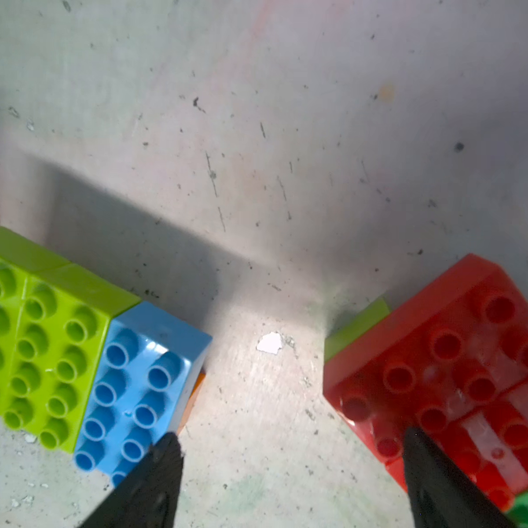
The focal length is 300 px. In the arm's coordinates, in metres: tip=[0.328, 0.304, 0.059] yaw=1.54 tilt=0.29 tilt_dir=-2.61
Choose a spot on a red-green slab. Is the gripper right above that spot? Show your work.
Red-green slab: pixel (473, 379)
Spot straight below the gripper: (301, 365)
Offset right in the image ≈ 0.054 m
Offset up in the image ≈ 0.023 m (as if seen from straight overhead; perspective puts the point's pixel below the landing spot)
Image right, in the arm's axes = (cos(yaw), sin(yaw)) = (cos(1.54), sin(1.54)) = (0.031, 1.000)
Image up, in the arm's axes = (-sin(yaw), cos(yaw)) = (-1.000, 0.031)
Move = offset right × image right + offset up × image up = 0.054 × (0.031, 1.000) + 0.023 × (-1.000, 0.031) = (-0.021, 0.055) m
Goal = tip + move = (0.328, 0.304) + (-0.021, 0.055) = (0.307, 0.359) m
Length of the move = √((-0.021)² + 0.055²) = 0.059 m
Lined up (within 0.02 m)? 0.059 ≥ 0.02, so no
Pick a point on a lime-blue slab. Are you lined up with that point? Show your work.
Lime-blue slab: pixel (63, 348)
Spot straight below the gripper: (301, 365)
Offset right in the image ≈ -0.082 m
Offset up in the image ≈ 0.021 m
Image right, in the arm's axes = (cos(yaw), sin(yaw)) = (cos(1.54), sin(1.54)) = (0.031, 1.000)
Image up, in the arm's axes = (-sin(yaw), cos(yaw)) = (-1.000, 0.031)
Move = offset right × image right + offset up × image up = -0.082 × (0.031, 1.000) + 0.021 × (-1.000, 0.031) = (-0.024, -0.081) m
Goal = tip + move = (0.328, 0.304) + (-0.024, -0.081) = (0.304, 0.223) m
Length of the move = √((-0.024)² + (-0.081)²) = 0.084 m
Lined up (within 0.02 m)? 0.084 ≥ 0.02, so no
